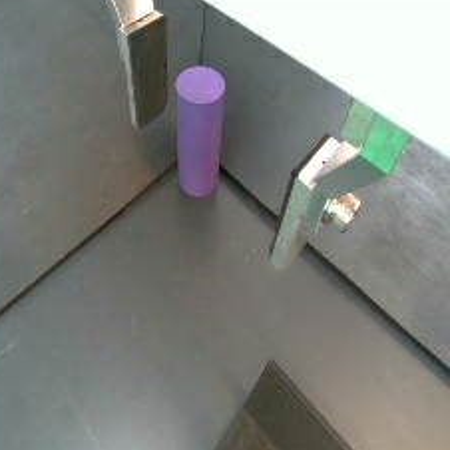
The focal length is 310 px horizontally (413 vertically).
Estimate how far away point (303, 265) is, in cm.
33.5
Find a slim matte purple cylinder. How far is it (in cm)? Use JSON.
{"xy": [200, 132], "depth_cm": 32.0}
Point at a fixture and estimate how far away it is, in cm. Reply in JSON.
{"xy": [307, 447], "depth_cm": 23.4}
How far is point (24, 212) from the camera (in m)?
0.308
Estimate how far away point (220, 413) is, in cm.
26.7
